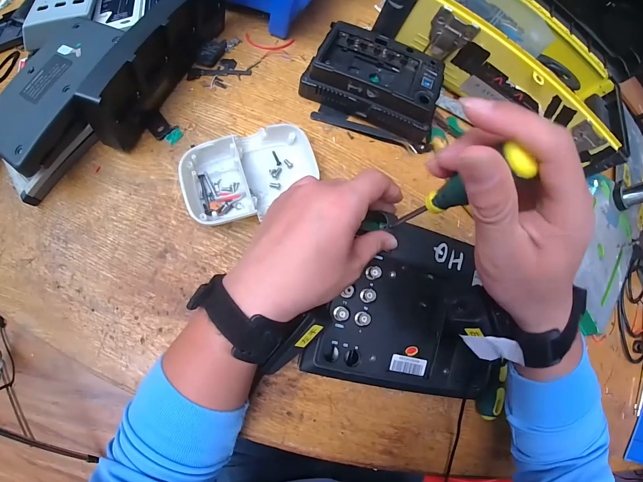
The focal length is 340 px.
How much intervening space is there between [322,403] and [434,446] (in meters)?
0.14

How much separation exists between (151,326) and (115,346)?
44 mm

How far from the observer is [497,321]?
0.20m

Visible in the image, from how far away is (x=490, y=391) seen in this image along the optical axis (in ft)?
0.98

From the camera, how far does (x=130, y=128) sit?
0.28m

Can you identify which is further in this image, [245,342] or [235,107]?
[235,107]

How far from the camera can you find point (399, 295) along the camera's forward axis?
11.54 inches

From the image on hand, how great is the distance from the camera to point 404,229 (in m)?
0.30

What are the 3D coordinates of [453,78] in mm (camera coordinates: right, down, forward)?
(154, -199, 353)

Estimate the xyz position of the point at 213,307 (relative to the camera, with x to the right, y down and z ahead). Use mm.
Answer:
(-70, 42, 209)

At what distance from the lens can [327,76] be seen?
313 mm

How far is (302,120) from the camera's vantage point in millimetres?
342

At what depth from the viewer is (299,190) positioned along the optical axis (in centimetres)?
23.7

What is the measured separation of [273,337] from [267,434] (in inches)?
5.36

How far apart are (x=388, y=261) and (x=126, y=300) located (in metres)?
0.24

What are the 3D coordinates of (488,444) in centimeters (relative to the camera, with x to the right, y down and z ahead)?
(19.5, 23.6, 31.0)

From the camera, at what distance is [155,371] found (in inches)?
8.53

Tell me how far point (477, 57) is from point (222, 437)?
1.442 ft

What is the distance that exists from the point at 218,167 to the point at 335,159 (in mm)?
116
